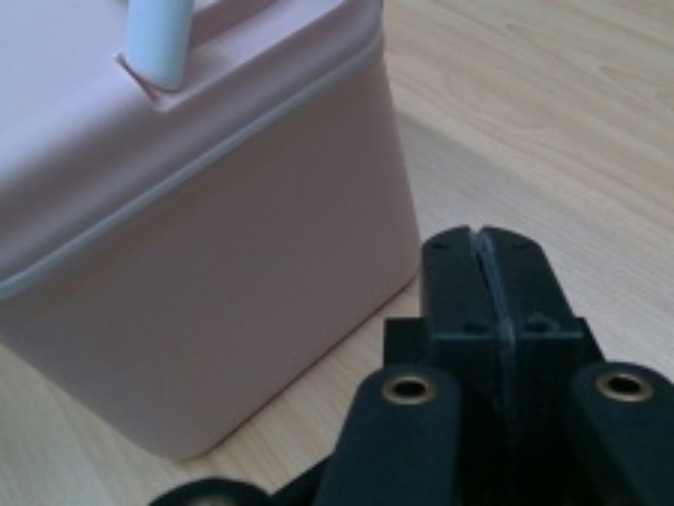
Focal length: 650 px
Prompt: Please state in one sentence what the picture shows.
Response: The picture shows a black mechanical gripper beside a pale pink container with a pale blue bar on top, resting on a light wood-grain surface.

Prompt: In the actual world, the box located at x=88, y=157 is how far from the surface at x=70, y=244?
Response: Close to 24 mm.

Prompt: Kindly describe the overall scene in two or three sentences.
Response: A pale pink container with rounded edges and a light-coloured band beneath its upper section stands on a light wood-grain surface. A pale blue bar is partly visible on its top. In the foreground at the lower right, a black gripper with brass-coloured fittings has its jaws closed or nearly so.

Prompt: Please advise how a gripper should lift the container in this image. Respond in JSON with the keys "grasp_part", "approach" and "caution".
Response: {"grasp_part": "the pale blue bar on top, which appears to be a handle", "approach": "open the jaws, move above the container and close them around the bar", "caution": "lift slowly and confirm that the lid is secure, as the contents are not visible"}

Prompt: Estimate how far from the lens the box located at x=88, y=157 is.
Response: I'd say 174 mm.

